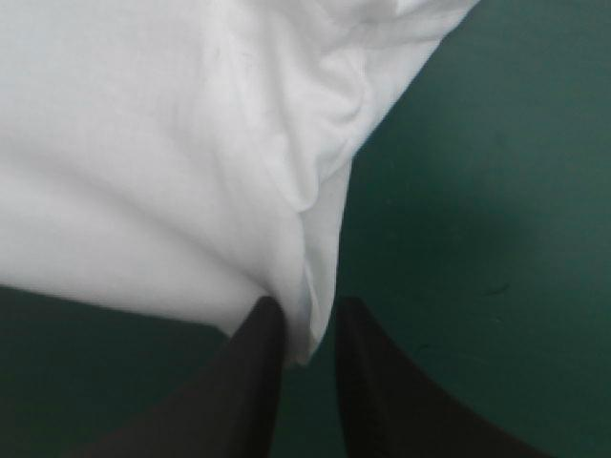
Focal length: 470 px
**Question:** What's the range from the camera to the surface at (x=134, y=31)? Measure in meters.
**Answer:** 0.152 m

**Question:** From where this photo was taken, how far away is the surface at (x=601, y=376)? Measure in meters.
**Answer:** 0.157 m

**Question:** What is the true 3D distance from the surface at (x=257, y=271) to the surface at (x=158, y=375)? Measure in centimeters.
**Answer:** 6.4 cm

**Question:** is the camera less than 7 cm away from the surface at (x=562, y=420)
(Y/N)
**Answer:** N

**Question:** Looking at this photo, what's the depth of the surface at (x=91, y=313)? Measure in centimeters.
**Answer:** 18.3 cm

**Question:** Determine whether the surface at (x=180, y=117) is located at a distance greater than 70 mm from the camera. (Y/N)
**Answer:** Y

